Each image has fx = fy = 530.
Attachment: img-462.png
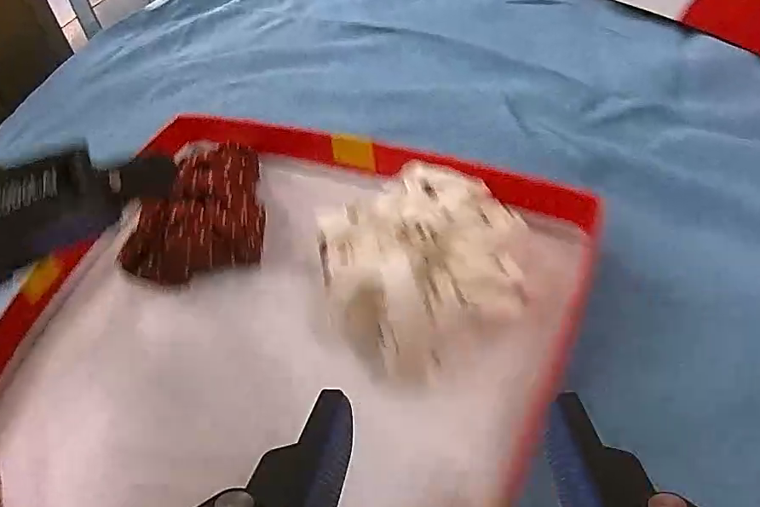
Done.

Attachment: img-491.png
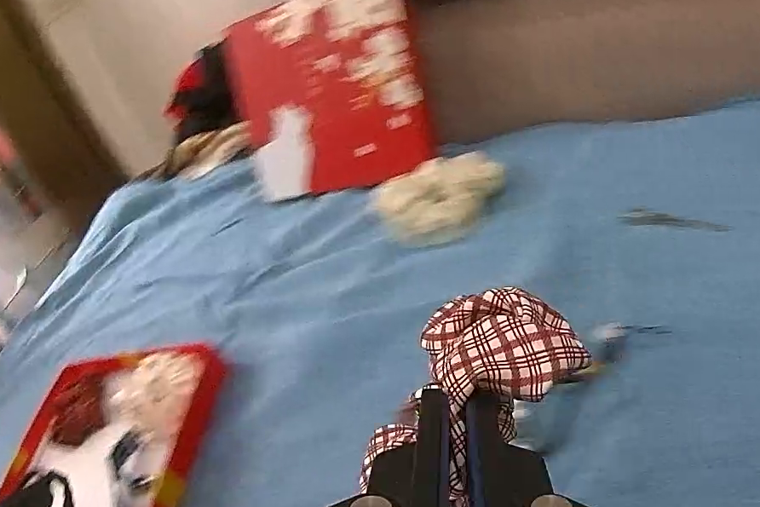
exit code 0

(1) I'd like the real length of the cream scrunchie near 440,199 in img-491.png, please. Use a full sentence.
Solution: The true length of the cream scrunchie near 440,199 in img-491.png, not its pixel size, is 12.2 cm.
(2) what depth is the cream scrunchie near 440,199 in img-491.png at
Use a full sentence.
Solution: The distance between the lens and the cream scrunchie near 440,199 in img-491.png is 47.9 cm.
